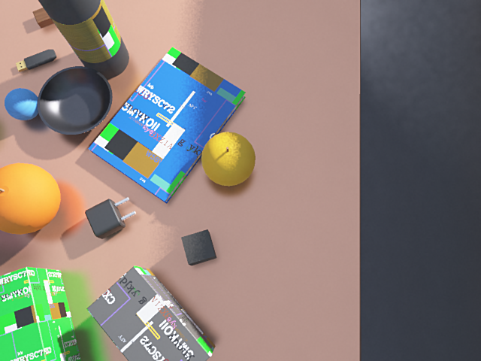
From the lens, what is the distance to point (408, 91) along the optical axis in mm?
675

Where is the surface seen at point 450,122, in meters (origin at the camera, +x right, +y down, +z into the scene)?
(0.270, -0.074, 0.523)

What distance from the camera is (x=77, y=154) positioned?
513 mm

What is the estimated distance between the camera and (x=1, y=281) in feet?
1.303

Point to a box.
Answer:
[149,321]

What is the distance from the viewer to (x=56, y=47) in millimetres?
553

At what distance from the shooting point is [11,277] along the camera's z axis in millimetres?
398

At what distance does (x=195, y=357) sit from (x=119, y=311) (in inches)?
3.38

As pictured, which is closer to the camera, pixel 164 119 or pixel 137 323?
pixel 137 323

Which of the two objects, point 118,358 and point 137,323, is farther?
point 118,358

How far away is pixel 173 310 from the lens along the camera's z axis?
0.402 metres

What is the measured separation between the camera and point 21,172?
437 millimetres

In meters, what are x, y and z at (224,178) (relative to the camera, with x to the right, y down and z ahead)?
(-0.018, -0.002, 0.459)

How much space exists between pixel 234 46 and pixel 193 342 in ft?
1.236

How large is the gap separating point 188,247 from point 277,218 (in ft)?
0.374

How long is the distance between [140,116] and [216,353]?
29.6cm

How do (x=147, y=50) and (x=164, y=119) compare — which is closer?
(x=164, y=119)

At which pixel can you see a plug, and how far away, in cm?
[36,60], 53.9 cm

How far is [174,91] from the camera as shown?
0.520 metres
